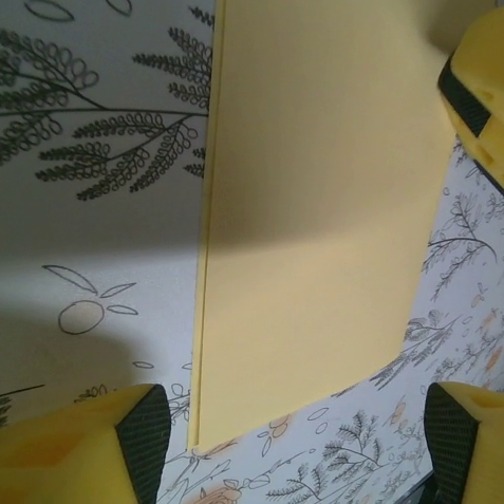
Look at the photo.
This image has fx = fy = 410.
tool-frame move to the paper located at (331, 134) - 0.9 cm right, then 5.2 cm up, then 4.1 cm forward
